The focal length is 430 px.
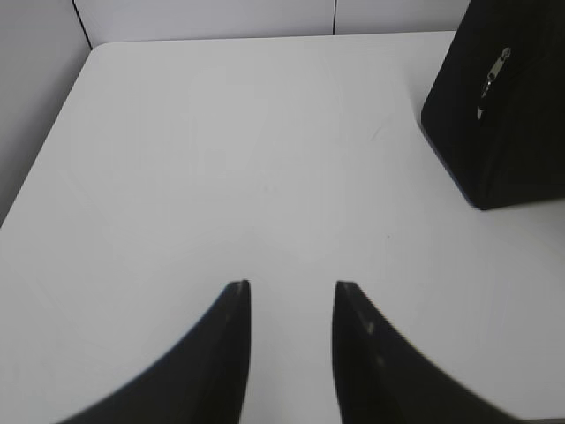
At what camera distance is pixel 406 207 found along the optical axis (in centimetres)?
45.2

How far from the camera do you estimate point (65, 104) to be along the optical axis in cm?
59.0

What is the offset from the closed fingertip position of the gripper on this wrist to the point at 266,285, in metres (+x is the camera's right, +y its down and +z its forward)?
(-0.018, 0.045, 0.274)

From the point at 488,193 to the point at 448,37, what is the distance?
36.2cm

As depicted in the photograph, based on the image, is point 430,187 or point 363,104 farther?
point 363,104

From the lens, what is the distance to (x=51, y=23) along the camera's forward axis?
59.4 centimetres

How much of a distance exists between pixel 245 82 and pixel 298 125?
12.4 cm

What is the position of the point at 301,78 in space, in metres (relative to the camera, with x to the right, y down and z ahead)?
(0.027, -0.170, 0.622)

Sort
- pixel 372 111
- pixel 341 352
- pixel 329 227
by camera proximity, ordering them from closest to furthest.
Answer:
1. pixel 341 352
2. pixel 329 227
3. pixel 372 111

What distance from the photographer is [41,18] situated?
1.866ft

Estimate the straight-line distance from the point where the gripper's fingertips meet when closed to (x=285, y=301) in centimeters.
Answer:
26.9

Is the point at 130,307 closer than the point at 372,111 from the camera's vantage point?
Yes

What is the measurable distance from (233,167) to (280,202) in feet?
0.257

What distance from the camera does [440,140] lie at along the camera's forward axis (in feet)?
1.577

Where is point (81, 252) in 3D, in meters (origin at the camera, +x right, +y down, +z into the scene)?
(-0.195, 0.053, 0.425)

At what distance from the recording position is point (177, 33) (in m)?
0.690

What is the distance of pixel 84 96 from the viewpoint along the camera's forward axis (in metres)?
0.605

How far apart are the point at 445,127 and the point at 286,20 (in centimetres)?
34.4

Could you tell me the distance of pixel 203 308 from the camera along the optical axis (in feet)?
1.247

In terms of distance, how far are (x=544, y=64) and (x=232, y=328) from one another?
1.187 feet

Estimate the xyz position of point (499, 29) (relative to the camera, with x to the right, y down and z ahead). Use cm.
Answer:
(18.4, -14.3, 37.3)

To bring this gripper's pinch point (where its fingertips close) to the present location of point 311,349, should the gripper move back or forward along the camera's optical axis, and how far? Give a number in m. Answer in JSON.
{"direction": "forward", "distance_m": 0.233}

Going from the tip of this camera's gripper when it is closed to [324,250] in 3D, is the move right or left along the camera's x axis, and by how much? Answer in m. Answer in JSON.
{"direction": "right", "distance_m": 0.037}

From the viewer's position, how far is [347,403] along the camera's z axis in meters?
0.098

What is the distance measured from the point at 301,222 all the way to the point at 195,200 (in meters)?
0.117

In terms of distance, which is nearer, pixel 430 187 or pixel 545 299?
pixel 545 299

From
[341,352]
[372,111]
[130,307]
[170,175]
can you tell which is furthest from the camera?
[372,111]
